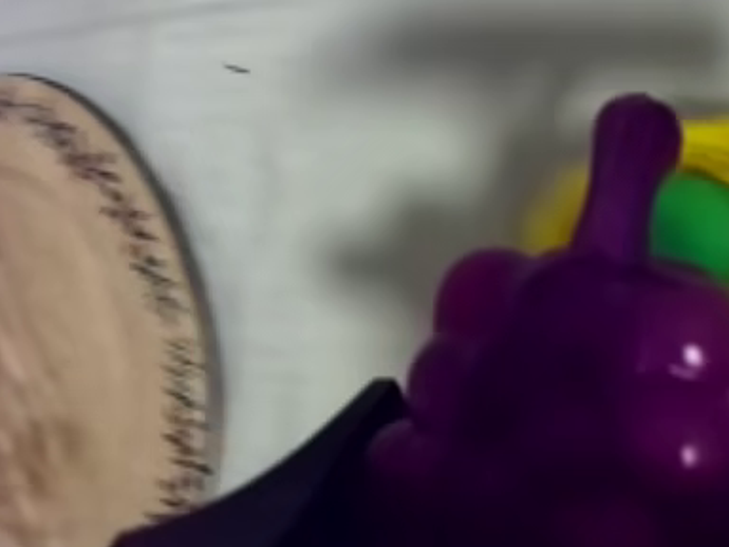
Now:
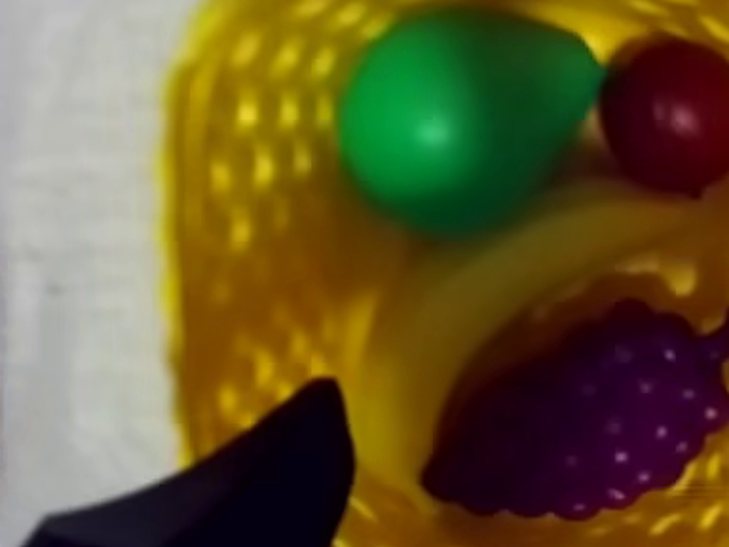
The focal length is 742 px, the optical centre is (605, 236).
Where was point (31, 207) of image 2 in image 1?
[272, 305]
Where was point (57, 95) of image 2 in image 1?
[307, 213]
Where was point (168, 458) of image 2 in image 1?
hidden
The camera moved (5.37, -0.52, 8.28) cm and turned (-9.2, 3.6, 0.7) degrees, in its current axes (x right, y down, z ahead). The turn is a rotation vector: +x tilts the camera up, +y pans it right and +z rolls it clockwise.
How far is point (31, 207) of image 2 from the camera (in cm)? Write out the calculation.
Same point in image 1: (272, 305)
Lens distortion: too large to triangulate
Depth by eye ≈ 23.1 cm
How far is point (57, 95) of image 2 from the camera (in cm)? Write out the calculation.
Same point in image 1: (307, 213)
Lens distortion: too large to triangulate
Depth by eye ≈ 22.3 cm
